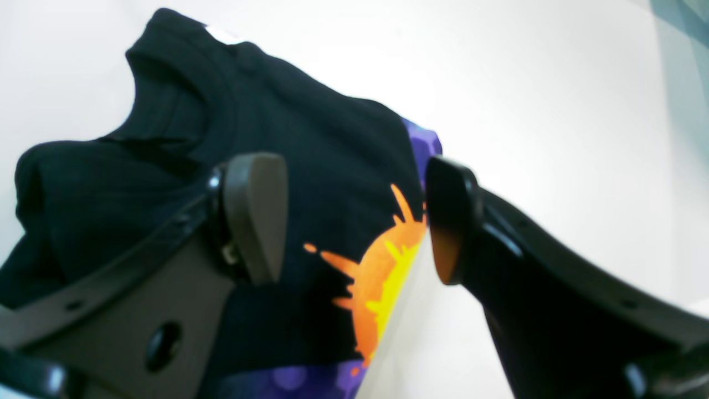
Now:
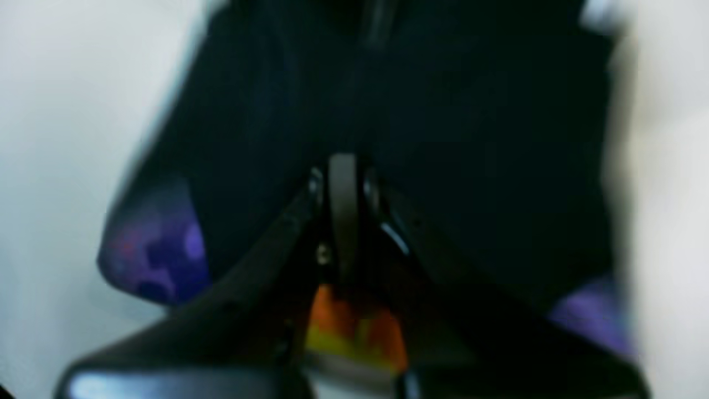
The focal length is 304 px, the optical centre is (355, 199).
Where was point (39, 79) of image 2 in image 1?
[13, 105]
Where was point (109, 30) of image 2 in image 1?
[108, 80]
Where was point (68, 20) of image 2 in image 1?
[66, 51]
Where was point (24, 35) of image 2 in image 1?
[10, 47]
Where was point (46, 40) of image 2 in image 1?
[35, 63]
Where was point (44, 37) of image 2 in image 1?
[32, 60]
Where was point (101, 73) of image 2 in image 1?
[86, 123]
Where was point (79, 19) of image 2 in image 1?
[78, 55]
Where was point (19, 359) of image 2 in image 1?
out of view
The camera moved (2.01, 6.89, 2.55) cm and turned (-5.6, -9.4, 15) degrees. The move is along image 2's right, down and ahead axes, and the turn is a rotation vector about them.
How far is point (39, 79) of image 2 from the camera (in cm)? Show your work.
Match in image 1: (13, 105)
Lens distortion: too large to triangulate
Depth by eye ≈ 25.1 cm
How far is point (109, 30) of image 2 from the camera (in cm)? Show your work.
Match in image 1: (108, 80)
Lens distortion: small
Without the rotation = (108, 80) rotated by (5.6, 9.4, -15) degrees = (152, 118)
Parallax in y = 118 − 30 = 88 px
Pixels from centre = 118 − 199 = -81 px
Depth = (focal length × move down − pixels from centre × move ahead) / parallax = (304 × 6.89 − (-81) × 2.55) / 88 = (2094.56 − (-206.55)) / 88 = 2301.11 / 88 = 26.1 cm
